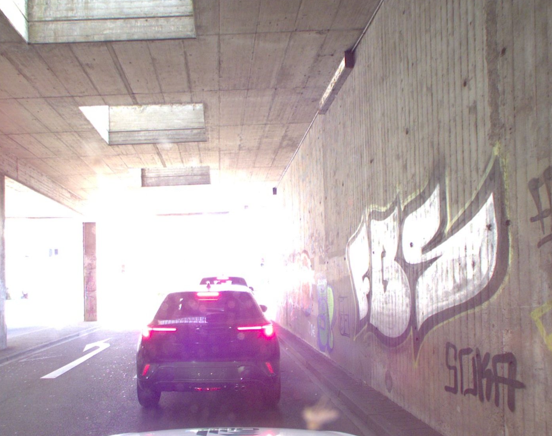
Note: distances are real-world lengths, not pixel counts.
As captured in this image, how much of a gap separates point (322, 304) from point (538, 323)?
5.28 meters

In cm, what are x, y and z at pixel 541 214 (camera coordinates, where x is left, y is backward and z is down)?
(-166, -275, 1)

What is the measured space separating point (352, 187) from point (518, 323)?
12.0ft

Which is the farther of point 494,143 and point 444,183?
point 444,183

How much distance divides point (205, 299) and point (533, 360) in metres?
3.28

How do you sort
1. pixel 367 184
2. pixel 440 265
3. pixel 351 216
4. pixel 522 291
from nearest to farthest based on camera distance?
1. pixel 522 291
2. pixel 440 265
3. pixel 367 184
4. pixel 351 216

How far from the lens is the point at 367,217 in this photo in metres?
5.63

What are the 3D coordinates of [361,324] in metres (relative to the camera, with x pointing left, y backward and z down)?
(-1.23, -5.70, 1.57)

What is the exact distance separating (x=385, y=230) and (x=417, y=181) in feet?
2.86

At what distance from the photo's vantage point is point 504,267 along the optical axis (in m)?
2.99

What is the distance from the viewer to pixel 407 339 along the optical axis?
14.2 ft

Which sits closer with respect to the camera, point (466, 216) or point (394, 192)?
point (466, 216)

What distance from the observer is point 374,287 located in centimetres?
526

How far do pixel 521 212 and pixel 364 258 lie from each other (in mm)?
2916

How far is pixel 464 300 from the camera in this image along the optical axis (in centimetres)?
339

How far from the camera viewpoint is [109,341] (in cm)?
955

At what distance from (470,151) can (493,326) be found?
55.1 inches

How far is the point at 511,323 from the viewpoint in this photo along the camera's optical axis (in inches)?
113

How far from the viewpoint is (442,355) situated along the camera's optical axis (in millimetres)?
3660

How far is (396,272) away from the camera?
467 cm

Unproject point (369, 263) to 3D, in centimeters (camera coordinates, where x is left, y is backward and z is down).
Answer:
(-124, -544, 64)

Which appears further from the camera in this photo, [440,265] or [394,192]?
[394,192]

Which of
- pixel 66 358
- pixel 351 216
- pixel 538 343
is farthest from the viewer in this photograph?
pixel 66 358
